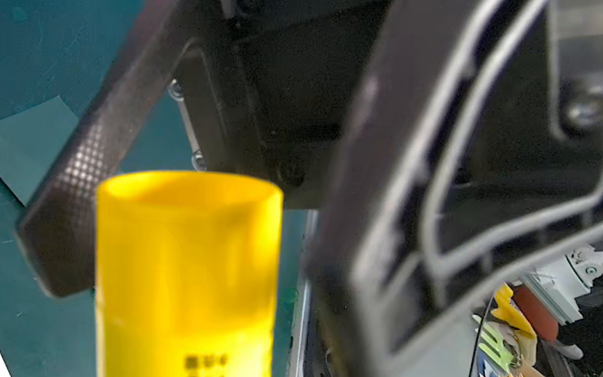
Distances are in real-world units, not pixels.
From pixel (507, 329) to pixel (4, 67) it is 868 millimeters.
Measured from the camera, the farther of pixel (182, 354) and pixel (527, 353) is pixel (527, 353).
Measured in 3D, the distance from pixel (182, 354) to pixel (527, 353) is 936 millimeters.
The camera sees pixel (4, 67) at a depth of 315 millimeters.
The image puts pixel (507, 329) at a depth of 883 millimeters.
